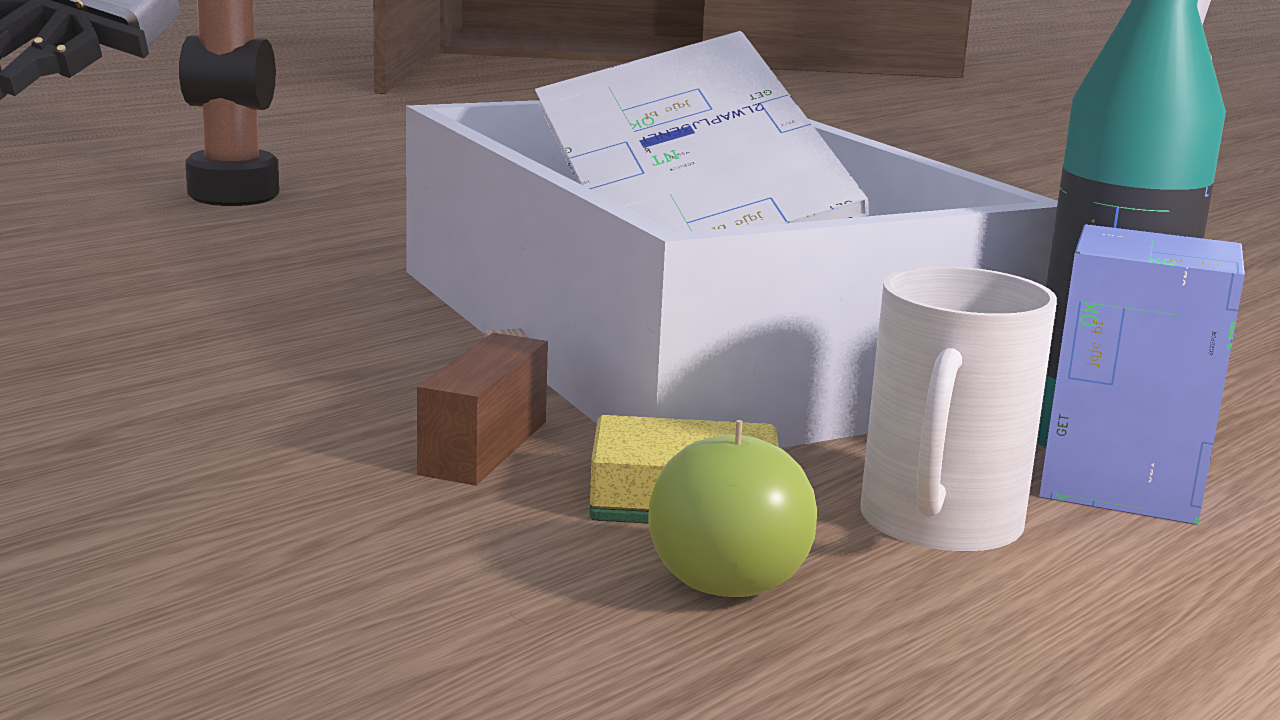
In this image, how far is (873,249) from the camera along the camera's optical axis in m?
0.797

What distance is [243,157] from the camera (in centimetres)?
125.2

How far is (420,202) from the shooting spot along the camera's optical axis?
104.7 centimetres

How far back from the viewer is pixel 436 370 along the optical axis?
0.899m

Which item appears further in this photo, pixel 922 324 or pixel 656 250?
pixel 656 250

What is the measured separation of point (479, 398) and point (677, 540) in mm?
154

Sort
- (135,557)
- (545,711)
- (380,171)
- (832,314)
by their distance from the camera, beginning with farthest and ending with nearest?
(380,171), (832,314), (135,557), (545,711)

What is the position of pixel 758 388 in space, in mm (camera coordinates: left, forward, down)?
(-62, 790, 15)

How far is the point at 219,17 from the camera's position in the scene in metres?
1.210

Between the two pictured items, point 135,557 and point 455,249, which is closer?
point 135,557

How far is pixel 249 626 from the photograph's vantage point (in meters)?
0.607

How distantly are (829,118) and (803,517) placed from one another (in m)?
1.206

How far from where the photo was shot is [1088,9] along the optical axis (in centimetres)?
313.6

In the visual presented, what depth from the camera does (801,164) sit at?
901 millimetres

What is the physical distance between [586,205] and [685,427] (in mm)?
143

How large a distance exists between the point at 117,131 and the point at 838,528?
1.050 meters

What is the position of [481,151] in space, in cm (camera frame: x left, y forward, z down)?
(9.8, 93.6, -12.9)
